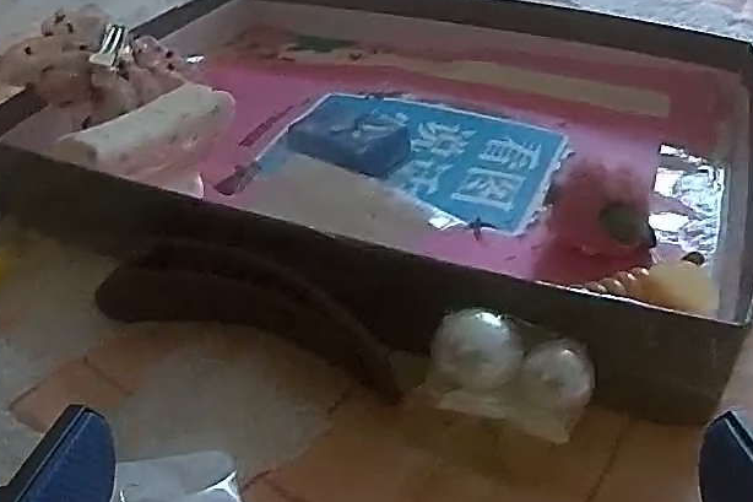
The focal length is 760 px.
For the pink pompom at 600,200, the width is 3.4 centimeters.
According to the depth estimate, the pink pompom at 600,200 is 24.4 centimeters from the camera.
